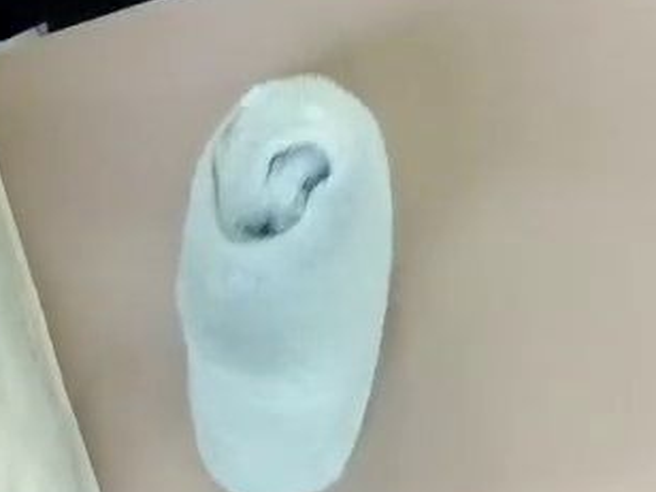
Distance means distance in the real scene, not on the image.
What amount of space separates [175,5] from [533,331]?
0.218 meters

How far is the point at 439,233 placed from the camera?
0.342 metres

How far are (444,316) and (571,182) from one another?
8.4 centimetres

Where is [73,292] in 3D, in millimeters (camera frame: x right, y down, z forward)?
(-124, 22, 363)

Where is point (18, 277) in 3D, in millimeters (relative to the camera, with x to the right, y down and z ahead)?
(-149, 14, 352)

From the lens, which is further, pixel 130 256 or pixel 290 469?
pixel 130 256

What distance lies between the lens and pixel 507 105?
1.078ft

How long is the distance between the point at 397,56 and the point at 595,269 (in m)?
0.129

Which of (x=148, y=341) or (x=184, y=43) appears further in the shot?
(x=148, y=341)

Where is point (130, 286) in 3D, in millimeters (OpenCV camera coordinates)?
(-94, 19, 360)

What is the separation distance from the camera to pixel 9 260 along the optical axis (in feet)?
1.140

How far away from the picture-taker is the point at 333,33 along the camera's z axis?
0.329 metres

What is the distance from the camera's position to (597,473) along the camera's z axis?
0.359 m

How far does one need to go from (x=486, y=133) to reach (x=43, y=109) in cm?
20.4

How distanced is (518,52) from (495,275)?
0.326 feet

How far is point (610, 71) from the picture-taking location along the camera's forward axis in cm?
32.1

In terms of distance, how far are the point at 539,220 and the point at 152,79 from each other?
184 mm

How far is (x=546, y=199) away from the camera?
0.335m

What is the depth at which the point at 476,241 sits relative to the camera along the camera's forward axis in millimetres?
342

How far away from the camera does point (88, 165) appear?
350mm

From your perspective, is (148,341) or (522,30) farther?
(148,341)
